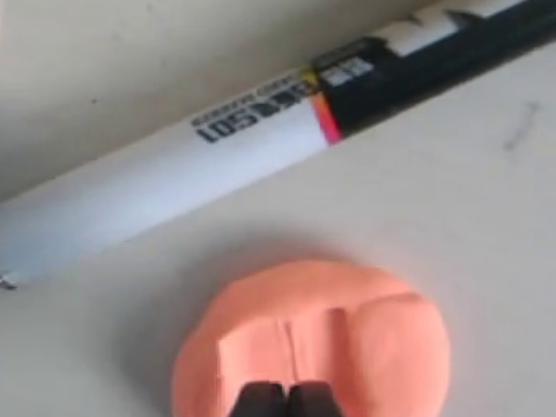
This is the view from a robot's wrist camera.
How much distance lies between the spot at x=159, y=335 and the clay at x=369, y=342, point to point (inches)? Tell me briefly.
Around 1.7 inches, point to point.
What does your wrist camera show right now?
It shows a dented orange-pink lump that looks like modelling clay at the tips of a dark gripper, with a white and black printed tube-shaped object lying behind it on a pale surface.
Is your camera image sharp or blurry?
Somewhat blurry.
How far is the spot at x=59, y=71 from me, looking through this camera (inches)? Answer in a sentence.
It's about 5.7 inches away.
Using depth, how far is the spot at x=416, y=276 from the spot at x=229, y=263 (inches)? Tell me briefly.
Around 1.5 inches.
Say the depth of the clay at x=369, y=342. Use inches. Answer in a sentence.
I'd estimate 5.6 inches.
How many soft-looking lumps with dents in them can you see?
I can see one dented lump.
